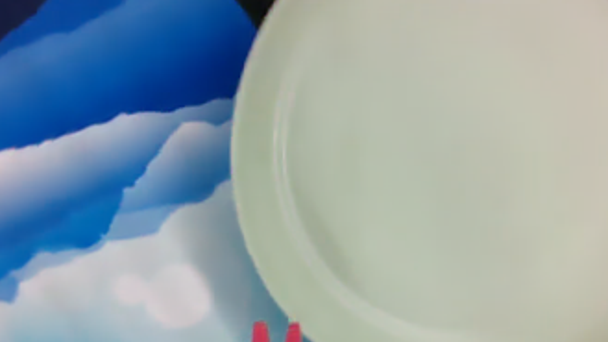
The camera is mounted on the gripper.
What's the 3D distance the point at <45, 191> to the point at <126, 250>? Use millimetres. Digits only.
42
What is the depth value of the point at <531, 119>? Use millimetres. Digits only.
354
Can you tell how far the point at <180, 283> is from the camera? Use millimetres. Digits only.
356
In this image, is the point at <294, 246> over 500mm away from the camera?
no
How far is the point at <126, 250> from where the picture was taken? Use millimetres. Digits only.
353
